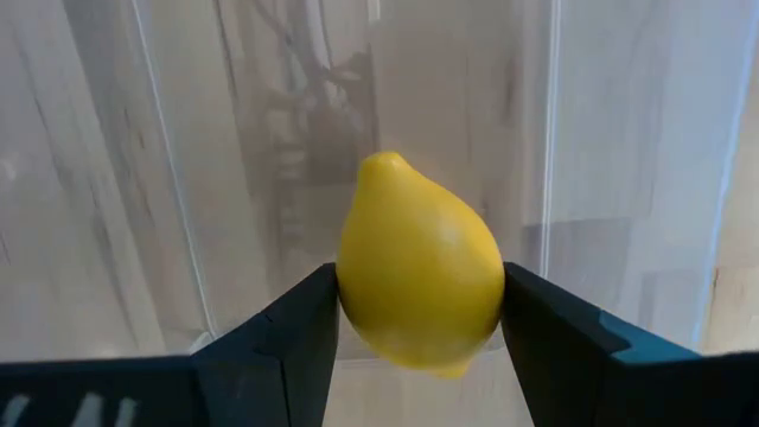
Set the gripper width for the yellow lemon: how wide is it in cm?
Somewhere near 4.2 cm.
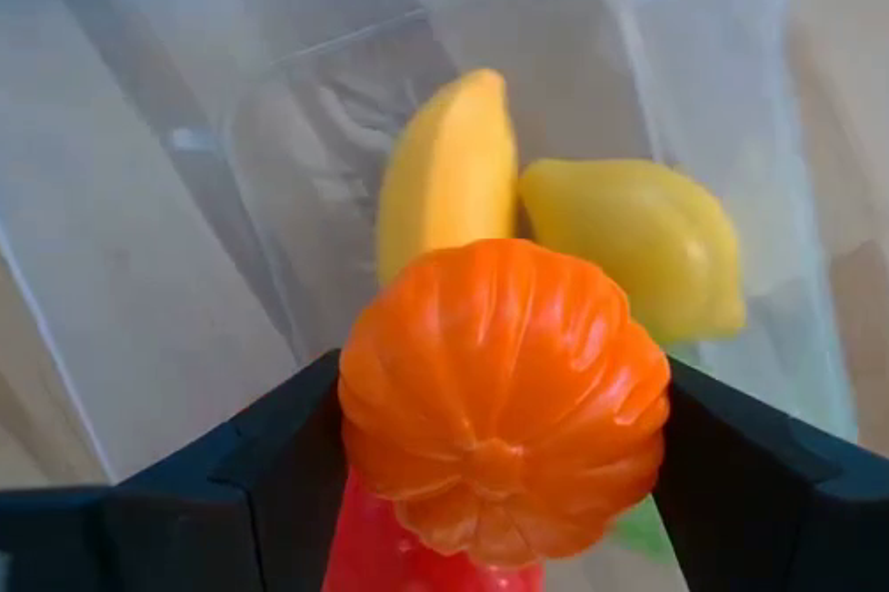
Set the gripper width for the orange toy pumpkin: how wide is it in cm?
Somewhere near 4.6 cm.
